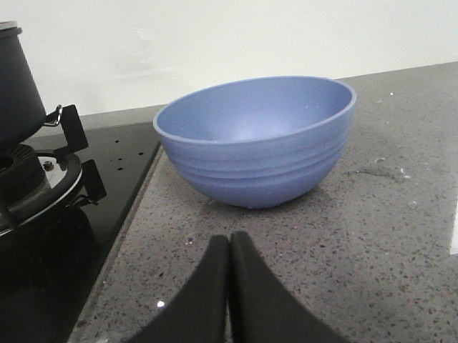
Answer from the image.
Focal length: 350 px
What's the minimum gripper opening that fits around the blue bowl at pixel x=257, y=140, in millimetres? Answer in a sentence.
In reality, the blue bowl at pixel x=257, y=140 is 121 millimetres wide.
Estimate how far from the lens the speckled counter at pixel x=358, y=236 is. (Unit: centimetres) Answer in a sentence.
From where the picture was taken, the speckled counter at pixel x=358, y=236 is about 22.5 centimetres away.
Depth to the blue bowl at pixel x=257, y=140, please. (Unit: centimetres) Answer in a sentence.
The camera is separated from the blue bowl at pixel x=257, y=140 by 20.3 centimetres.
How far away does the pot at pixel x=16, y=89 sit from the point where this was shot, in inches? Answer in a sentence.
In camera coordinates, the pot at pixel x=16, y=89 has a depth of 11.0 inches.
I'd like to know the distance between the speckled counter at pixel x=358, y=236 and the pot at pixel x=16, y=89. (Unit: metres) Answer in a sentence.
The real-world distance between the speckled counter at pixel x=358, y=236 and the pot at pixel x=16, y=89 is approximately 0.278 metres.
